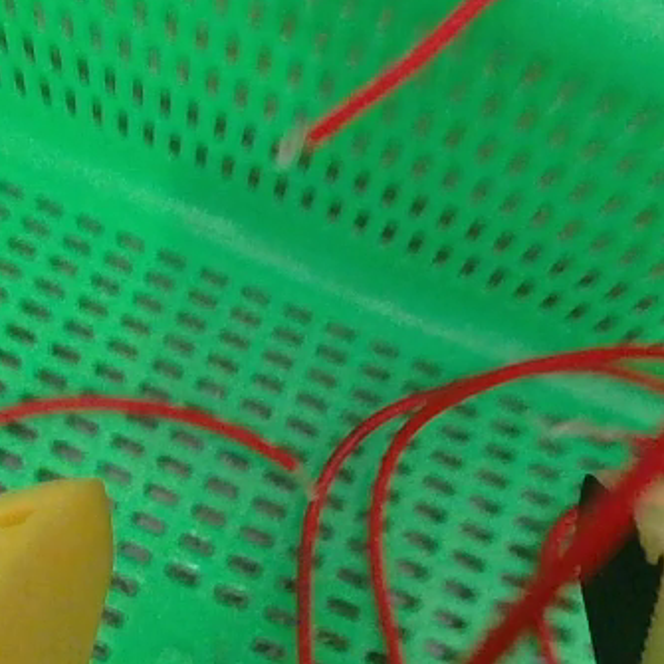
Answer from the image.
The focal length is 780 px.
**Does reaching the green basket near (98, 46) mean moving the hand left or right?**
Left.

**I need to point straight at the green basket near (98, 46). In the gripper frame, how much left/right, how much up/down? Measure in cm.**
5 centimeters to the left, 3 centimeters up.

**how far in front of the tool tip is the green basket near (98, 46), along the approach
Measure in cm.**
Approximately 11 centimeters.

